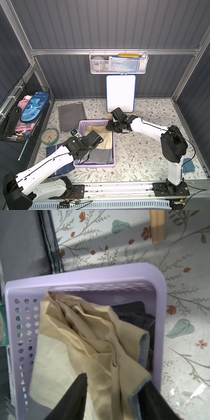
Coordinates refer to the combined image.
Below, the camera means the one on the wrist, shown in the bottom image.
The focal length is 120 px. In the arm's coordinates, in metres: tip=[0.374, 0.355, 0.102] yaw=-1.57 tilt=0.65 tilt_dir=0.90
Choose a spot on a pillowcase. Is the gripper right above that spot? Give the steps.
Pillowcase: pixel (92, 337)
Where the gripper would land: (147, 346)
Error right in the image: about -0.044 m
Error up in the image: about 0.022 m
Image right, in the arm's axes = (cos(yaw), sin(yaw)) = (cos(-1.57), sin(-1.57)) = (0.001, -1.000)
Image up, in the arm's axes = (-sin(yaw), cos(yaw)) = (1.000, 0.001)
Move = error right * image right + error up * image up = -0.044 * (0.001, -1.000) + 0.022 * (1.000, 0.001) = (0.022, 0.044) m
Target = tip + move = (0.374, 0.355) + (0.022, 0.044) = (0.396, 0.399) m
Distance to move = sqrt(0.022^2 + 0.044^2) = 0.049 m
Lined up (within 0.02 m)? 0.049 >= 0.02, so no
